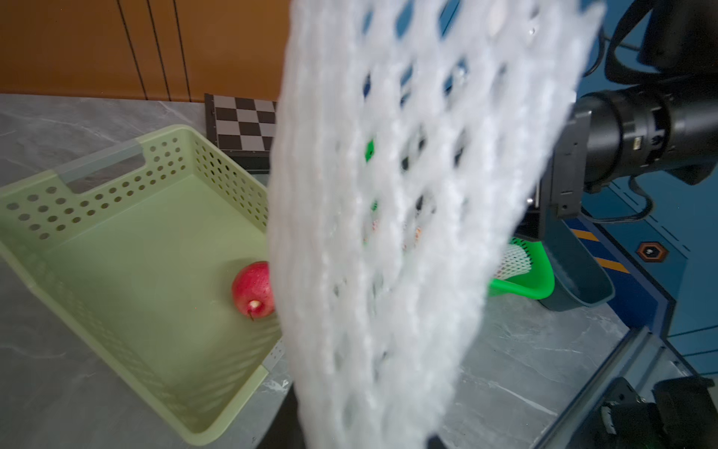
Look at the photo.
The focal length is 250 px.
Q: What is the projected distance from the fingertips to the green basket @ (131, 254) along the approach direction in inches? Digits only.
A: 7.7
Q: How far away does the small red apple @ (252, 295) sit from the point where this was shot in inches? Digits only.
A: 11.1
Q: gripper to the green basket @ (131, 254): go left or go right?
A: left
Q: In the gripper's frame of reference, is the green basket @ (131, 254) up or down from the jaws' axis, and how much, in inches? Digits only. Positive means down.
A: 3.4
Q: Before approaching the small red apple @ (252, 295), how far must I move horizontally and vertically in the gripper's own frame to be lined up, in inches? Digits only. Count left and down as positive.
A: 4.3, 4.3
